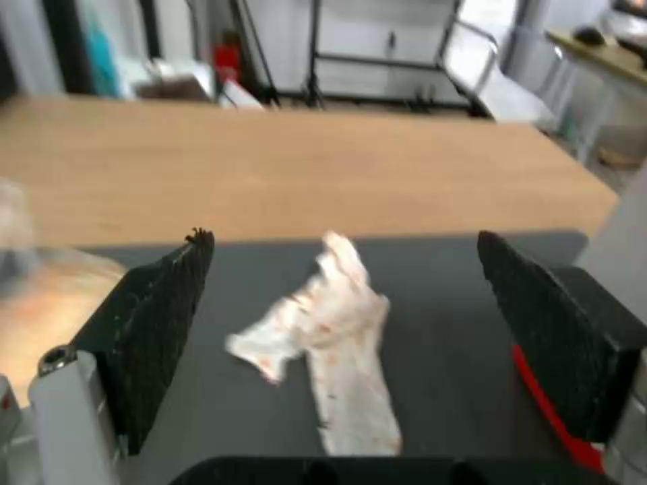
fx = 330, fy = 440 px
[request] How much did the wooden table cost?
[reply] The photo can't show what the table cost, so I can't tell.
[request] From where the camera is, is the point at [444, 324] the more distant one compared to the point at [84, 157]? (yes/no)
[reply] No
[request] Given the point at [290, 35] and the crumpled white tissue at [331, 330], return the one farther from the camera.
[reply] The point at [290, 35]
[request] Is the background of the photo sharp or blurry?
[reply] Blurry
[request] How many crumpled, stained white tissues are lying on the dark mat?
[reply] There is one crumpled, stained white tissue on the dark mat.
[request] From where this photo was taken, how far away is the point at [163, 113]?
[reply] About 43.3cm
